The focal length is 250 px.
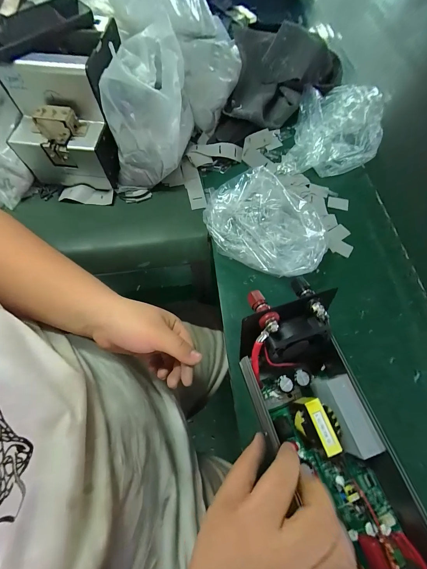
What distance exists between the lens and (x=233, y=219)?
37.6 cm

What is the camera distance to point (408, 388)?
30.1 centimetres

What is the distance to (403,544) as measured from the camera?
9.25 inches

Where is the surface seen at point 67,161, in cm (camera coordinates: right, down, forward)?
(-21.1, -17.9, 36.6)

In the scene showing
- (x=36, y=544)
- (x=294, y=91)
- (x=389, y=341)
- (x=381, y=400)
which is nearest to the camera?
(x=36, y=544)

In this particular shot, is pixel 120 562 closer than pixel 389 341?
Yes

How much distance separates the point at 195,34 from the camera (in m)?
0.421

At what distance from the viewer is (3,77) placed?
0.324 meters

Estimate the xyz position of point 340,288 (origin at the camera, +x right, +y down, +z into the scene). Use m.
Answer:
(0.177, 0.006, 0.351)

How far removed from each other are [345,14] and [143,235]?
167.7cm

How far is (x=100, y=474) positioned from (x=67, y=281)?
0.196 metres

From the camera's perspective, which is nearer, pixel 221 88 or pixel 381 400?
pixel 381 400

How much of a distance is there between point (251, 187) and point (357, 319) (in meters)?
0.239

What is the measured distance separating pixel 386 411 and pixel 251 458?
0.566 feet

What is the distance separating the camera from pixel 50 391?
0.709 feet

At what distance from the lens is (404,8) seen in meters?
1.080

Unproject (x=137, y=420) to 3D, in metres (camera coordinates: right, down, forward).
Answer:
(-0.092, 0.164, 0.304)

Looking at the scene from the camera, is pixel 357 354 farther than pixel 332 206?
No

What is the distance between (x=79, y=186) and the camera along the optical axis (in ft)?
1.321

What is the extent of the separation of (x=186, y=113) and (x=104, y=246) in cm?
25.6

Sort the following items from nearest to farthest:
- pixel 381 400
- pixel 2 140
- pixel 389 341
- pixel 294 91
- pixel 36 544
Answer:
1. pixel 36 544
2. pixel 381 400
3. pixel 389 341
4. pixel 2 140
5. pixel 294 91

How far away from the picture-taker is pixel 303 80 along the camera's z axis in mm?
469

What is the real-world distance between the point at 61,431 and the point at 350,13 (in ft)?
6.310
